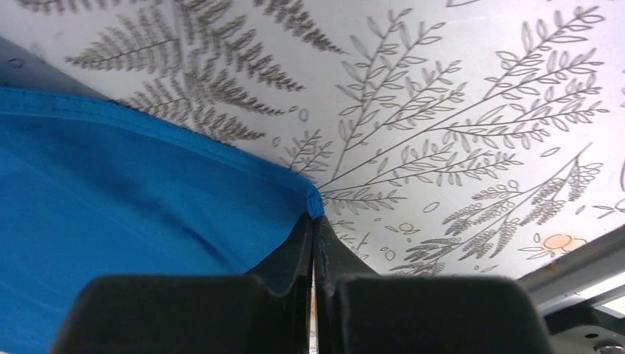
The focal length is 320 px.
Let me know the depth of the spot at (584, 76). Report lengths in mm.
Roughly 94 millimeters.
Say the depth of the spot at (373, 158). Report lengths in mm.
The spot at (373, 158) sits about 124 millimeters away.
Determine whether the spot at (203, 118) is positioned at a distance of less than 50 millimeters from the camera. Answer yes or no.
no
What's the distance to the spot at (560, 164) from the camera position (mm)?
Somewhere near 115 millimeters.
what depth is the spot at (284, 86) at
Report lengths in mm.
Roughly 108 millimeters from the viewpoint.
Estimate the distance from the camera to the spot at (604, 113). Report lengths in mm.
It's about 100 millimeters away.
